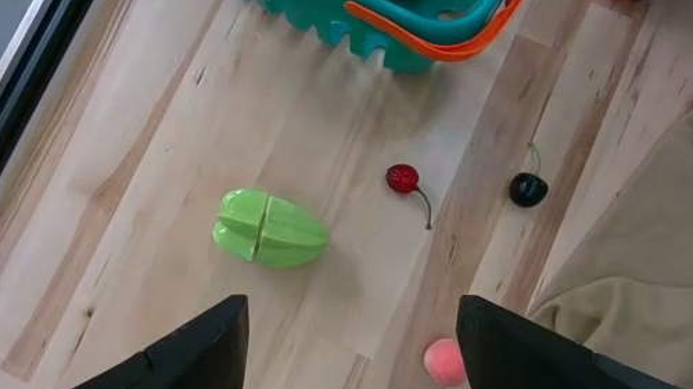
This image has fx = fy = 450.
Input: Trimming the image upward from its lower edge, which of the red cherry seen at (404,176) or the pink ball seen at (444,362) is the first to be trimmed off?
(1) the pink ball
(2) the red cherry
Output: 1
Input: Which is nearer to bumping into the top border of the picture: the pink ball seen at (444,362) or the dark cherry seen at (530,188)?
(1) the pink ball
(2) the dark cherry
Output: 2
Input: To slide the dark cherry seen at (530,188) away from the centre of the photo, which side of it should you push on, right or left?
(1) left
(2) right
Output: 1
Input: Suppose a fan blew on the dark cherry seen at (530,188) from the side that faces the centre of the picture. Which way would it get pushed, right or left?
(1) left
(2) right
Output: 2
